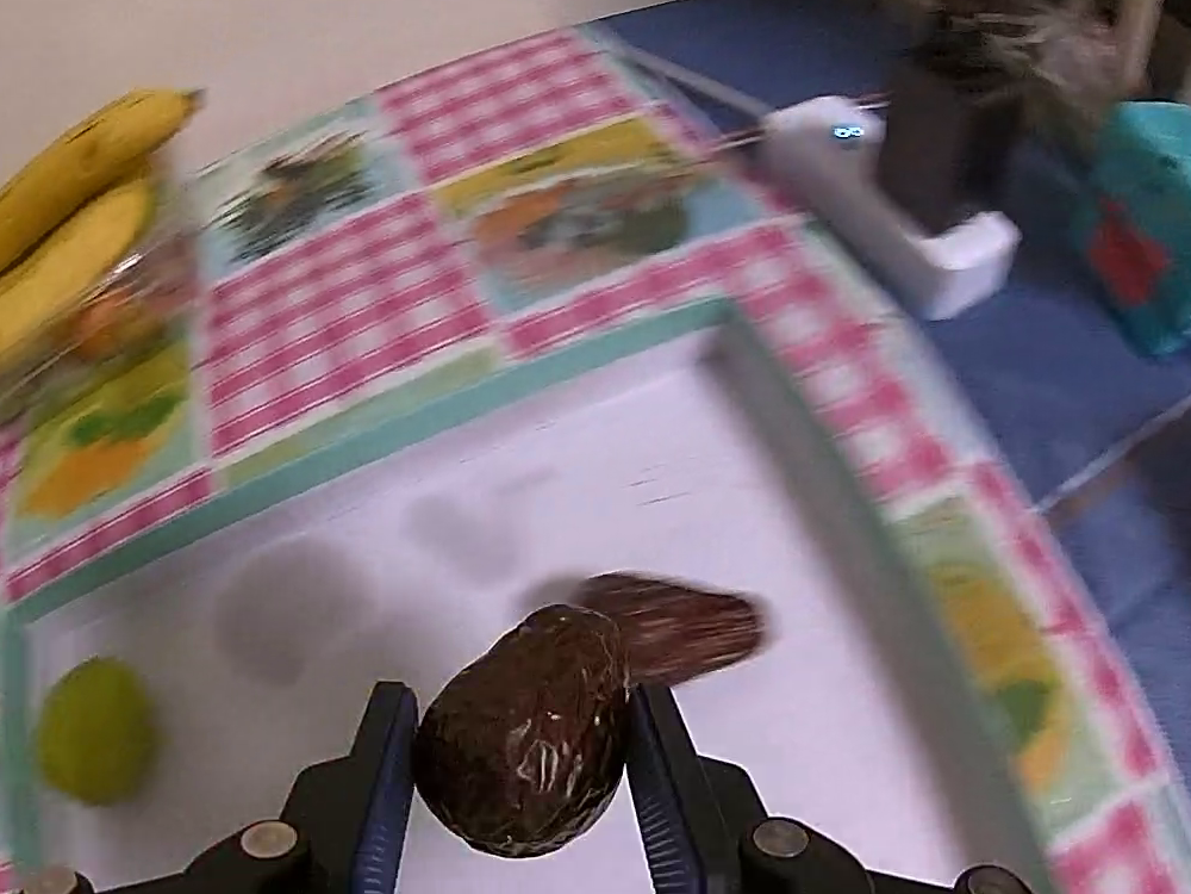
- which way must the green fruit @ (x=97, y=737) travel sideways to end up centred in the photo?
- right
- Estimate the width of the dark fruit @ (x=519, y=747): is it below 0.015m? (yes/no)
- no
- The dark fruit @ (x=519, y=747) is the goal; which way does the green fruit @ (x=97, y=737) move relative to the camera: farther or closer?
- closer
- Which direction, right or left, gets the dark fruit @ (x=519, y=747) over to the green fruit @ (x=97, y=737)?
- left
